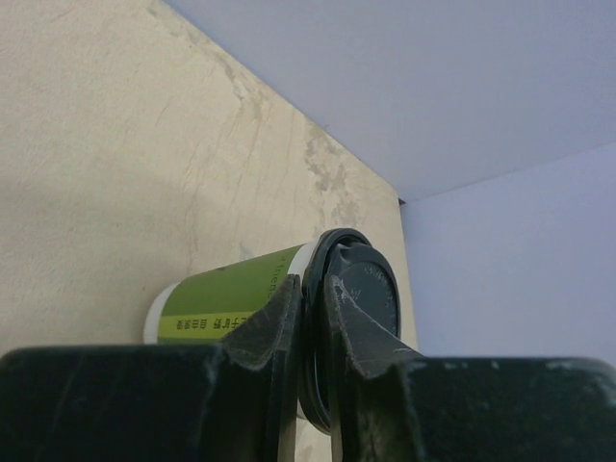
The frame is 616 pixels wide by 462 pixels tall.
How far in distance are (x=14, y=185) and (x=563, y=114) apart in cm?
53.3

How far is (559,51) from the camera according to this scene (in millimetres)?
360

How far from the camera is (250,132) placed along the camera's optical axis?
33.1cm

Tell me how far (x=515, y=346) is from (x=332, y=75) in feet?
1.408

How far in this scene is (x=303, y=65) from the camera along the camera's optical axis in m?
0.358

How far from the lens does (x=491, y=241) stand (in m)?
0.572

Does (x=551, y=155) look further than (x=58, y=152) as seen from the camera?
Yes

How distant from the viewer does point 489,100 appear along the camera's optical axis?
0.422 meters

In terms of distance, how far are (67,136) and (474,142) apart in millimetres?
462

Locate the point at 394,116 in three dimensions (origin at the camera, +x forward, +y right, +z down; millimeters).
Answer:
(439, 91, -140)

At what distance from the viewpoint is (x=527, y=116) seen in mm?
453

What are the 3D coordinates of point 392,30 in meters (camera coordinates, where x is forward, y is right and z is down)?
(0.326, 0.066, -0.180)

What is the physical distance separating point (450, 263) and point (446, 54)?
1.101ft

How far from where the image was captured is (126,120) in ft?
0.758

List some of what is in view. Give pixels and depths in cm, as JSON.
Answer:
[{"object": "black lid", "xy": [371, 299], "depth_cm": 16.6}, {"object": "green paper cup", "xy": [232, 294], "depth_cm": 16.9}]

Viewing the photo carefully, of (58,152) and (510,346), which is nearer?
(58,152)

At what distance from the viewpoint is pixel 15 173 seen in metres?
0.176
